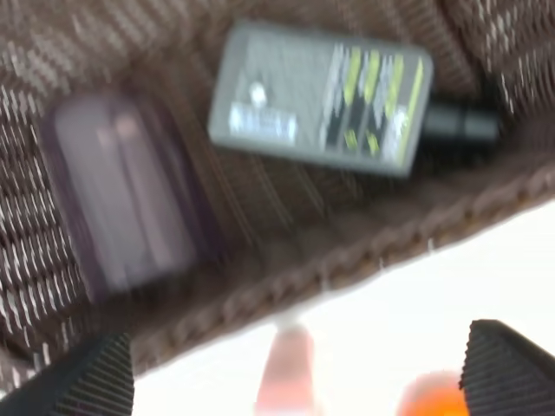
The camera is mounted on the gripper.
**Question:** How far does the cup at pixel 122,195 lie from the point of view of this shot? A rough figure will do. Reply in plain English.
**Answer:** 0.32 m or so.

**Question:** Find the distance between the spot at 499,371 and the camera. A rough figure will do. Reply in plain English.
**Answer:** Estimated at 0.10 m.

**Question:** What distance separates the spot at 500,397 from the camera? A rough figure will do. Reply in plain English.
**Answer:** The spot at 500,397 sits about 0.10 m away.

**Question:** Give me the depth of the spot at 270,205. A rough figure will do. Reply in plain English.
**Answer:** The spot at 270,205 sits about 0.33 m away.

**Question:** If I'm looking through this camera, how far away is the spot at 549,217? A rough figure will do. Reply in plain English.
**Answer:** The spot at 549,217 sits about 0.30 m away.

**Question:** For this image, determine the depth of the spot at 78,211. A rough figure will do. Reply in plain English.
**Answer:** 0.32 m, roughly.

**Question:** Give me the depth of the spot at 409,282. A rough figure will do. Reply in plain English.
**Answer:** Roughly 0.31 m.

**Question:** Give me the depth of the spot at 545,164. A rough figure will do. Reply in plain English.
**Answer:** That's 0.24 m.

